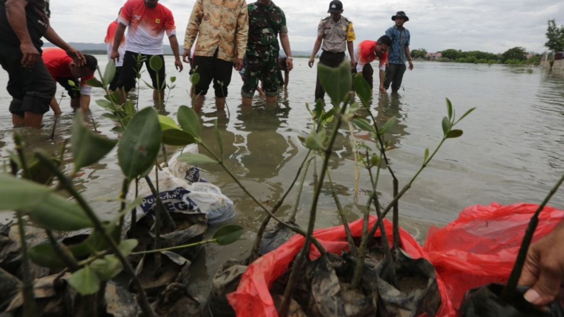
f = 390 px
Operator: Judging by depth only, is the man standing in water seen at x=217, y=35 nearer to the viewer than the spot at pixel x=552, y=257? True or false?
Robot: false
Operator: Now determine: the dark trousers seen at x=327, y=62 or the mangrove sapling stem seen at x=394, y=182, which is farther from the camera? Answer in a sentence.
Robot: Between the mangrove sapling stem seen at x=394, y=182 and the dark trousers seen at x=327, y=62, the one that lies farther from the camera is the dark trousers.
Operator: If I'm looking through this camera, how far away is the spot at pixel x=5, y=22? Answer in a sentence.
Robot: The spot at pixel x=5, y=22 has a depth from the camera of 243 cm.
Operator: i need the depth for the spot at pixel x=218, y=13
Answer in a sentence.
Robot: From the viewpoint of this photo, the spot at pixel x=218, y=13 is 317 cm away.
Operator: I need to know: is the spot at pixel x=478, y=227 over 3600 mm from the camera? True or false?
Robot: false
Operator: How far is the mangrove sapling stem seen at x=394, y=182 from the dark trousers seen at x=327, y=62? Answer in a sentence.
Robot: The estimated distance from the dark trousers seen at x=327, y=62 to the mangrove sapling stem seen at x=394, y=182 is 332 cm.
